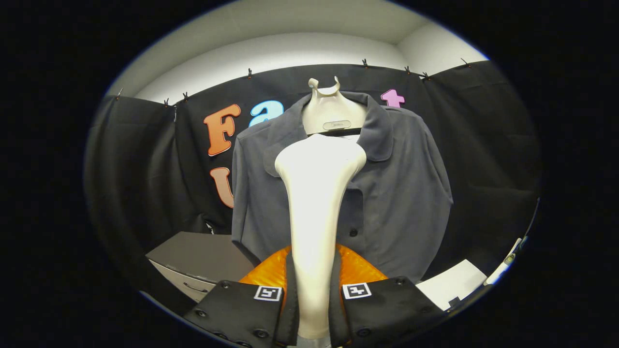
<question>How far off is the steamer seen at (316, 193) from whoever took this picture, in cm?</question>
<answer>roughly 11.7 cm</answer>
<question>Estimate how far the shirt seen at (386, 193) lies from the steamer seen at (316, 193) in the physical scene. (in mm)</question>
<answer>roughly 195 mm</answer>
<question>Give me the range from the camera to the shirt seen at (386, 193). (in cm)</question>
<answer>roughly 26.3 cm</answer>
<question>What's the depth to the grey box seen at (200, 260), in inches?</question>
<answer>roughly 13.9 in</answer>
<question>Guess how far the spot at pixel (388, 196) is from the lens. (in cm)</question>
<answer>roughly 26.3 cm</answer>
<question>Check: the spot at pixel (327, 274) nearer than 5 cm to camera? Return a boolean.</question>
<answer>false</answer>
